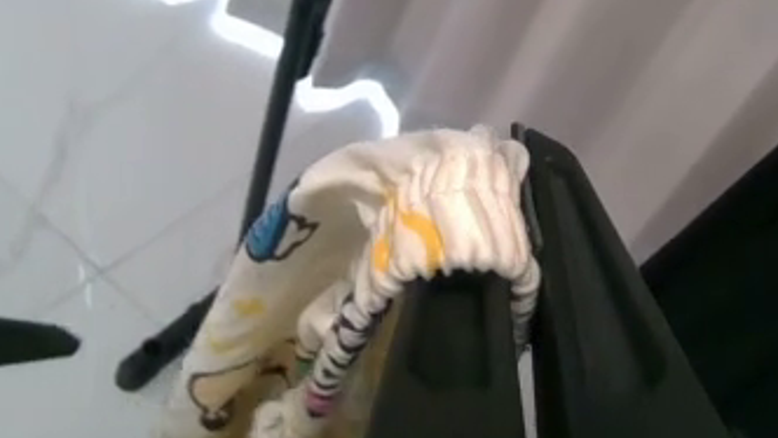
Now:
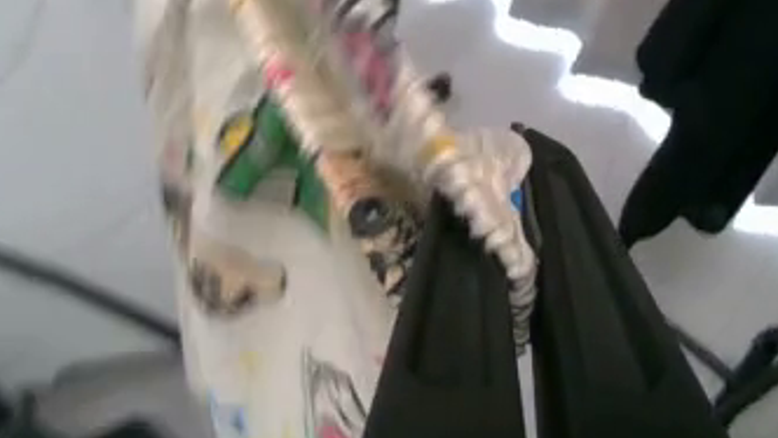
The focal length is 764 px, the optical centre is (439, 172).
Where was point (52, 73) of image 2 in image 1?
out of view
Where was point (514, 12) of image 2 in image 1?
[395, 135]
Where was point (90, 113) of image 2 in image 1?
out of view
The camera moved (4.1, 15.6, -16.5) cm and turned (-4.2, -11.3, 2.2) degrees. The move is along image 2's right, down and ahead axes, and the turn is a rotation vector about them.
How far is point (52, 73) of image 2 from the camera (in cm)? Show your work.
Match in image 1: out of view, so can't triangulate
Depth ≈ 132.2 cm
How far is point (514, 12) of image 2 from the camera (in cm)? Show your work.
Match in image 1: (395, 135)
Lens distortion: small
With the camera's turn undone = (395, 135) rotated by (4.2, 11.3, -2.2) degrees = (544, 77)
Shift in y = 77 - 12 = 65 px
Pixels from centre = 77 - 172 = -95 px
Depth = (focal length · move down - pixels from centre · move ahead) / shift = (764 · 15.6 - (-95) · (-16.5)) / 65 = (11918.4 - 1567.5) / 65 = 10350.9 / 65 = 159.2 cm
